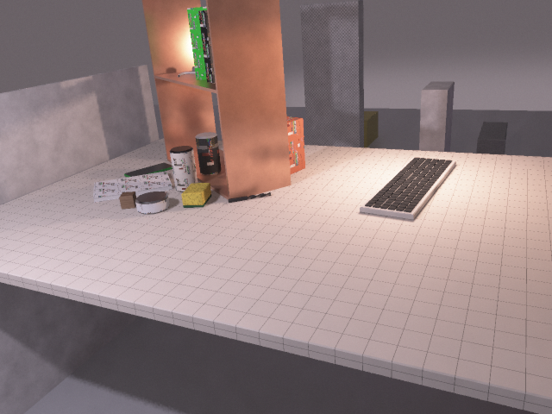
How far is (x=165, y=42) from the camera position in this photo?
1.608m

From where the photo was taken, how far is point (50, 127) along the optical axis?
159.9 centimetres

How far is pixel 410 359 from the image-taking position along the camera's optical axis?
0.695 meters

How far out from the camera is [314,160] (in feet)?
5.279

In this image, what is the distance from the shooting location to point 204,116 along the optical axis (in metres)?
1.752

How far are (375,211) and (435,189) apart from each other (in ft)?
0.723

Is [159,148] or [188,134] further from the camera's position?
[159,148]

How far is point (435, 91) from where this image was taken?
7.460 ft

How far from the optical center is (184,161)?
1377mm

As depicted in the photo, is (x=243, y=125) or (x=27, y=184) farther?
(x=27, y=184)

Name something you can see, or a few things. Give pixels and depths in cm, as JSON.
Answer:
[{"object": "can", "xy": [183, 166], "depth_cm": 138.2}, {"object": "block", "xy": [128, 200], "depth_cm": 131.6}]

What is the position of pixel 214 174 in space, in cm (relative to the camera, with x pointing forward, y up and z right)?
(151.7, 10.0, -19.0)

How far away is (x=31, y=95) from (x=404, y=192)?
1158 mm

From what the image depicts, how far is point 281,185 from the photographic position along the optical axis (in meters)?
1.390

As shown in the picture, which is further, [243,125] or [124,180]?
[124,180]

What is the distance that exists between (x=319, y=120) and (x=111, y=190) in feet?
6.615

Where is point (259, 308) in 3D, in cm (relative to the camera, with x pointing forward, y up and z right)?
(84.0, -17.3, -2.9)

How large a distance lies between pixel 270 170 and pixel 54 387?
111.5 centimetres
